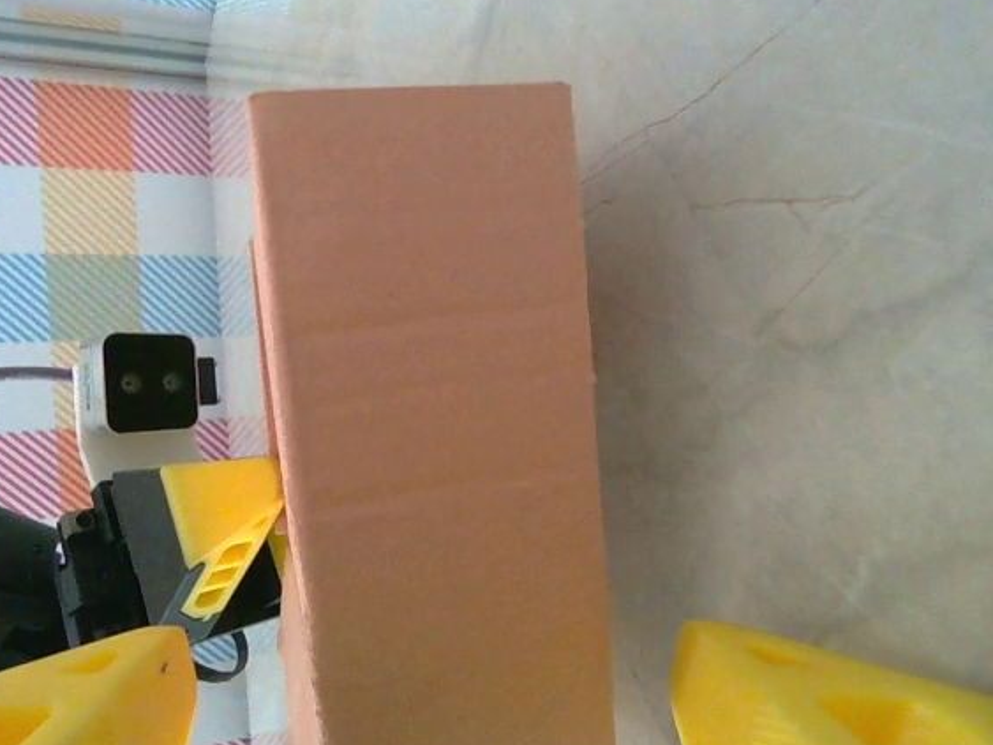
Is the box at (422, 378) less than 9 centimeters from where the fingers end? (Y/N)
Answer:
Y
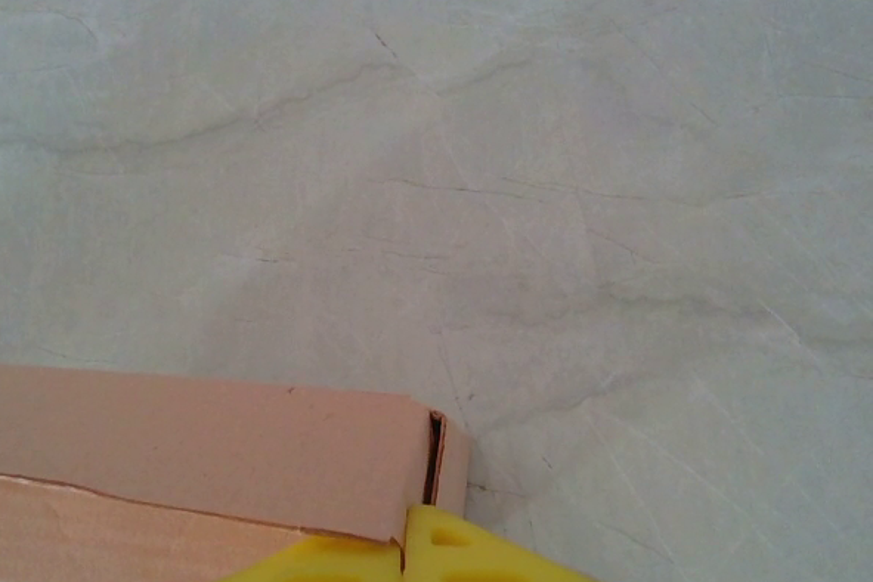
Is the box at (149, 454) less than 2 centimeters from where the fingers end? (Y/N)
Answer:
N
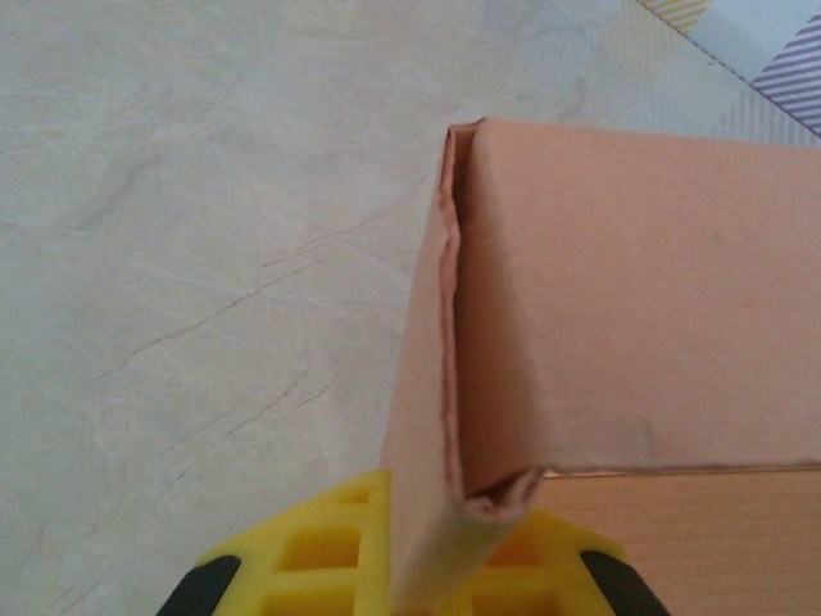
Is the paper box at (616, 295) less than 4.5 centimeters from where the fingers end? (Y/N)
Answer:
N
